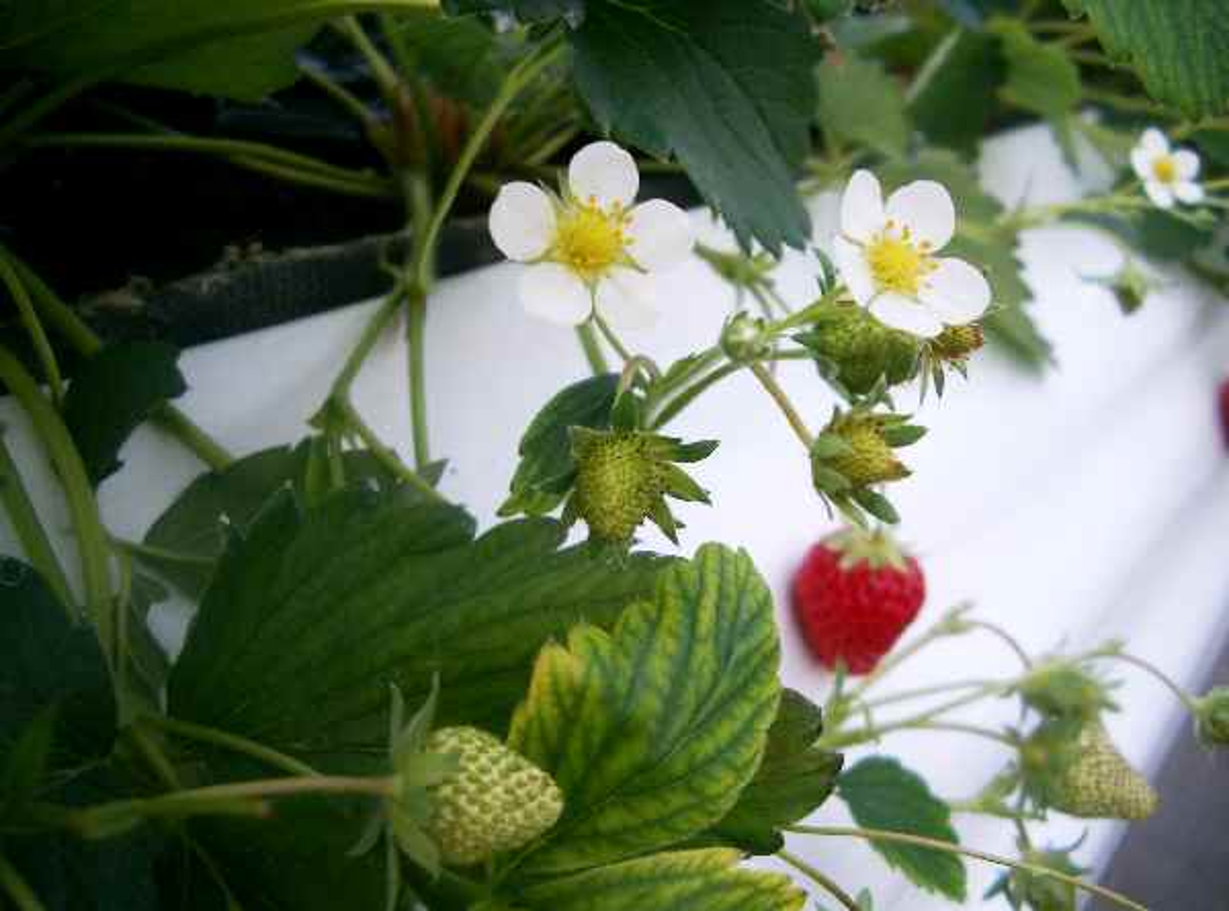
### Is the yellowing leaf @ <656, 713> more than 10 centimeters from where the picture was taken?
Yes

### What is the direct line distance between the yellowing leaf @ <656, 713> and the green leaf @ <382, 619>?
4.7 centimeters

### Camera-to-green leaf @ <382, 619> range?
29.1 centimeters

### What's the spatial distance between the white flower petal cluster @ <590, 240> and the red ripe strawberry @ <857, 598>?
13.7 centimeters

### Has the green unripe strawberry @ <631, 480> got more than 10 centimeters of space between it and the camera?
Yes

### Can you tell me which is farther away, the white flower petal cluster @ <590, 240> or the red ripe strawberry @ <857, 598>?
The red ripe strawberry

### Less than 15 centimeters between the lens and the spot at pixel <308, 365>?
No

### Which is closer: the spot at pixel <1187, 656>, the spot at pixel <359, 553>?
The spot at pixel <359, 553>

